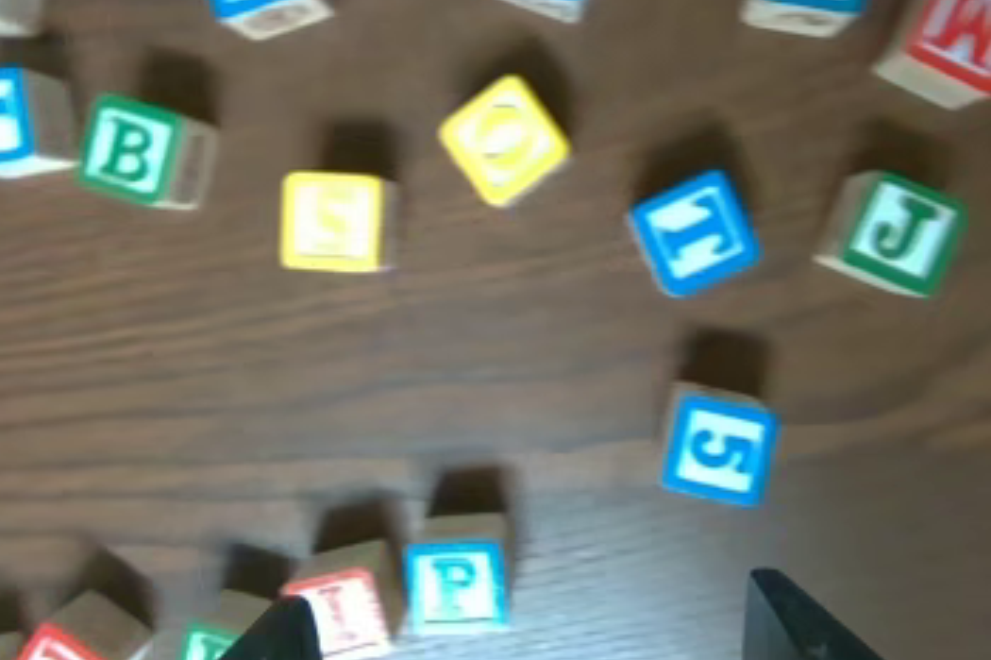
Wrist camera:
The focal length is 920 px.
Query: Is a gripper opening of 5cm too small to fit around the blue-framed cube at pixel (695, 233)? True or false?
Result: False.
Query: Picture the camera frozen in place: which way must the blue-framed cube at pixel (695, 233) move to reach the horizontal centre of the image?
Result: Left.
